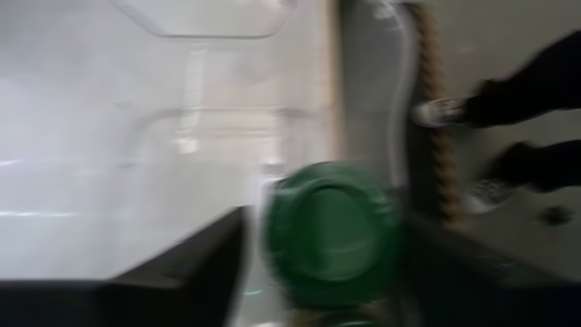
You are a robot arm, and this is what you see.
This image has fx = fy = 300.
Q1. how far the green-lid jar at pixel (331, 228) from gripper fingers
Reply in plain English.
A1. The green-lid jar at pixel (331, 228) sits 0.7 in from the gripper's fingertips.

